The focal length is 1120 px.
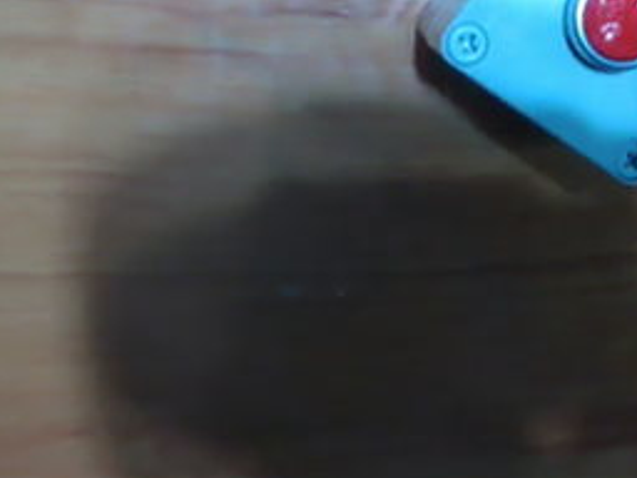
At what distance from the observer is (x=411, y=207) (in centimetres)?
41.1

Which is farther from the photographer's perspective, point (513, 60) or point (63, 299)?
point (63, 299)

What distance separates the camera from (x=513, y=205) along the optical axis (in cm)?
41.1

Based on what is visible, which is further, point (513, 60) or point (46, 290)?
point (46, 290)

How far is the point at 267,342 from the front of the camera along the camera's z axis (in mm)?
424

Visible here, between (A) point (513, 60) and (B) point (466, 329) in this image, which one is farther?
(B) point (466, 329)

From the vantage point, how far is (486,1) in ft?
1.023

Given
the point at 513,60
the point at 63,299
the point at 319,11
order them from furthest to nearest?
the point at 63,299
the point at 319,11
the point at 513,60

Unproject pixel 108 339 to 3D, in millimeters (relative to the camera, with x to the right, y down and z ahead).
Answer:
(-76, 37, 423)

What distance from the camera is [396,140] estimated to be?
40.5 centimetres

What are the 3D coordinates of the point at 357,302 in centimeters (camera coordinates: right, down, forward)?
(1.4, 2.4, 42.0)

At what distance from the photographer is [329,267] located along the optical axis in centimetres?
41.7

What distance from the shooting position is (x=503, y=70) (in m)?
0.317

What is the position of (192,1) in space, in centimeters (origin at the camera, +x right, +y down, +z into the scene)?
(-4.2, -8.1, 39.3)

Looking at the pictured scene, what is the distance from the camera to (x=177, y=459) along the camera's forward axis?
435mm

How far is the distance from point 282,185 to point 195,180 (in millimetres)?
31

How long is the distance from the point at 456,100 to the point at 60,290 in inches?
6.20

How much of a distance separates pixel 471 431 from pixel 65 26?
209mm

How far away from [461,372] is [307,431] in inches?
2.50

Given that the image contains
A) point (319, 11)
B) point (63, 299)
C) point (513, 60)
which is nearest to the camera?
point (513, 60)

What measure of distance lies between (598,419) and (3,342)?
0.740 ft

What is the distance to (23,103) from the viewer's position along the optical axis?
401 mm

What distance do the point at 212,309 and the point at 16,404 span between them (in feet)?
0.263
